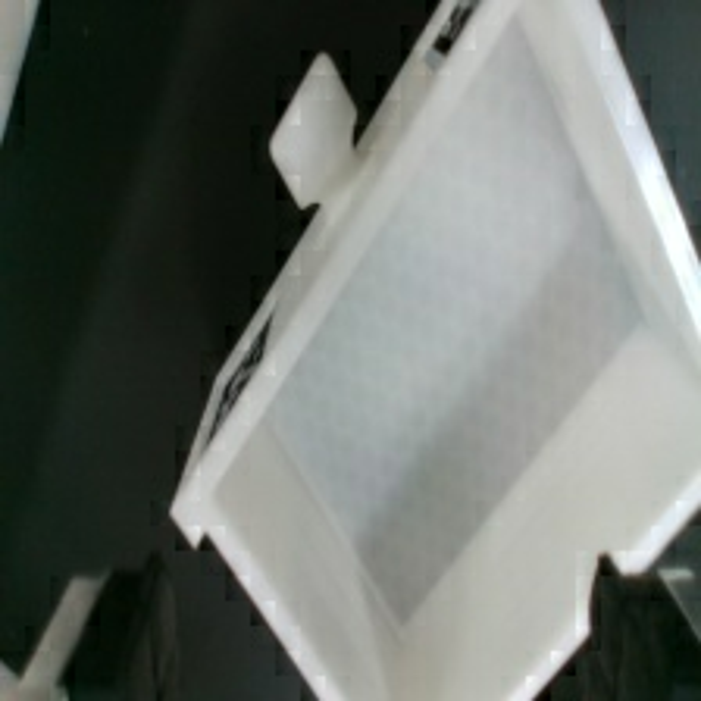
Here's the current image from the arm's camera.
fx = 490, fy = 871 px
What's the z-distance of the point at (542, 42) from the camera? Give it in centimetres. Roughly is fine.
13 centimetres
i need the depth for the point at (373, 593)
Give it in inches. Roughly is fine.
7 inches
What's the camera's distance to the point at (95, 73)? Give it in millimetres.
136 millimetres
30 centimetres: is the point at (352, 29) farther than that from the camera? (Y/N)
N
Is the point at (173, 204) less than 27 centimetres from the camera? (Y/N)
Y
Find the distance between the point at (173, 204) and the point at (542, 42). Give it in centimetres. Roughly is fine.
11 centimetres
